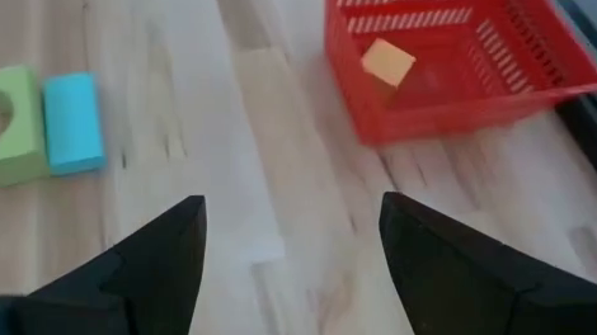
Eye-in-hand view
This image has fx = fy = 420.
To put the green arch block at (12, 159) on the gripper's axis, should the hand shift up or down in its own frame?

Move down.

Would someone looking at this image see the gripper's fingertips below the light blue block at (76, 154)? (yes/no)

Yes.

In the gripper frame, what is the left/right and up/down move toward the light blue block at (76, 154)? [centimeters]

You'd move 11.0 cm left and 3.2 cm down.

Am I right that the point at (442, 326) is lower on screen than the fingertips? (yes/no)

Yes.

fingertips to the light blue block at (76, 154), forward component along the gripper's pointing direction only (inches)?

About 4.7 in, forward only.

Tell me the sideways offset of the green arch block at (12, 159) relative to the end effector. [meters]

It comes to 0.137 m left.

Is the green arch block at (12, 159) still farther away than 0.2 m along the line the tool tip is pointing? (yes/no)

No.

